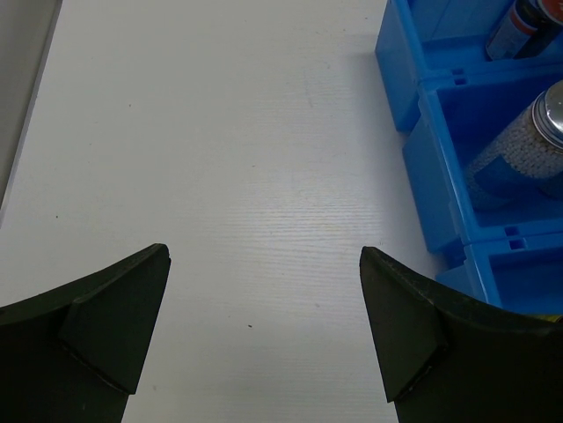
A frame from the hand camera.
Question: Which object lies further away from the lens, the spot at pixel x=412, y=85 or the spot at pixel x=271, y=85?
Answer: the spot at pixel x=271, y=85

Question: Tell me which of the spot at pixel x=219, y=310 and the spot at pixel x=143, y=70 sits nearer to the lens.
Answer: the spot at pixel x=219, y=310

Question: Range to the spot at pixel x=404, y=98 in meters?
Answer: 0.378 m

